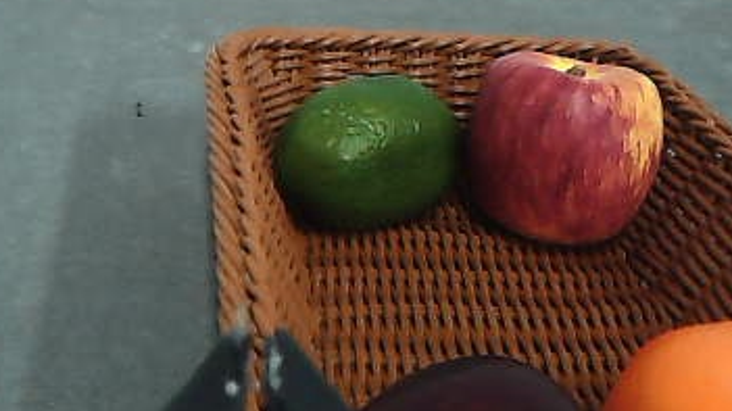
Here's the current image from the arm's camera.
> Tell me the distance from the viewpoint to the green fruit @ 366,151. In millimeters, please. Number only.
343
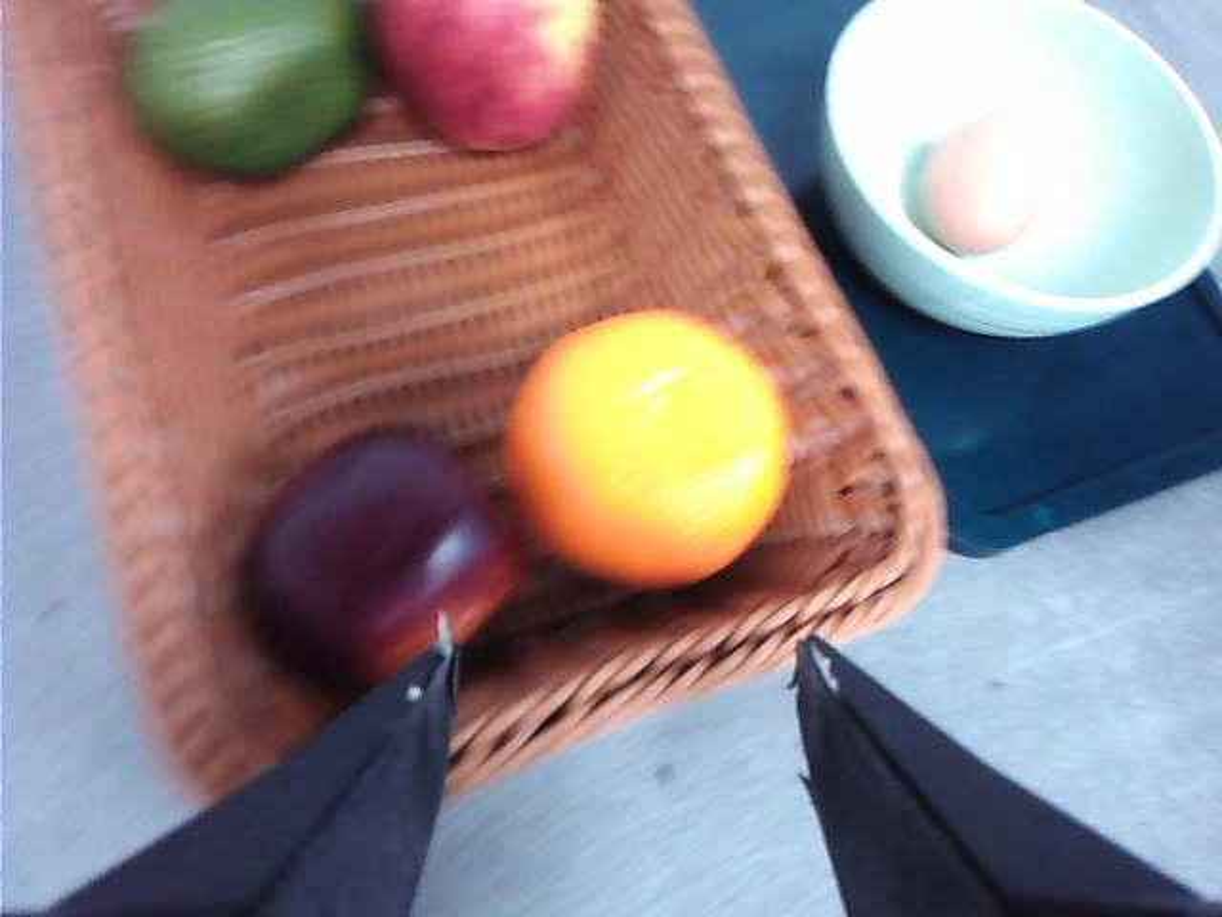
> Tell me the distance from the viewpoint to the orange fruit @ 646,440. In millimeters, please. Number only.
217
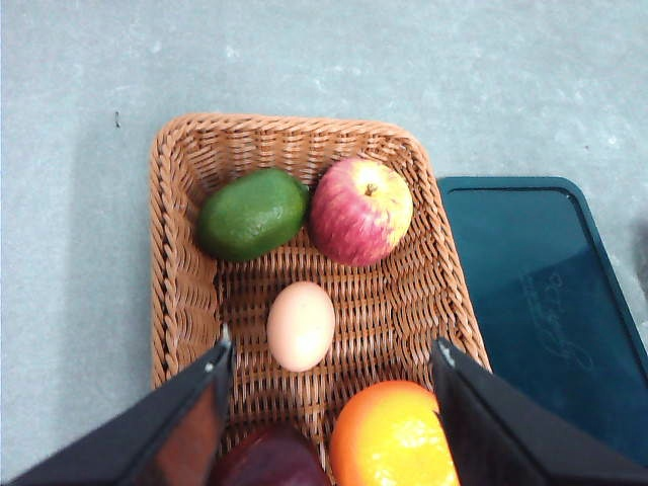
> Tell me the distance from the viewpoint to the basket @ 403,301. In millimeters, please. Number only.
339
